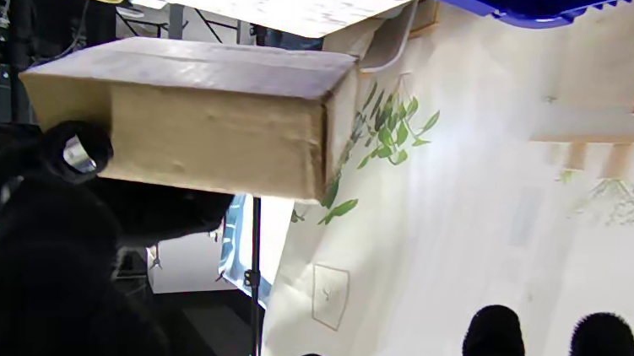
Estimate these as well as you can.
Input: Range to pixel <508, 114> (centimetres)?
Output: 70.6 cm
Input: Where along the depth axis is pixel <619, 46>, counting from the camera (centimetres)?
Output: 60.8 cm
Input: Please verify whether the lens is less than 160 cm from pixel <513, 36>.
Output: yes
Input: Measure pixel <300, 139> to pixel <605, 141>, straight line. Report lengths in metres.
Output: 0.560 m
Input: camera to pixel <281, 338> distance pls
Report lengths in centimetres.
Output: 104.3 cm
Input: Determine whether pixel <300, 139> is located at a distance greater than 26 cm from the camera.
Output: no
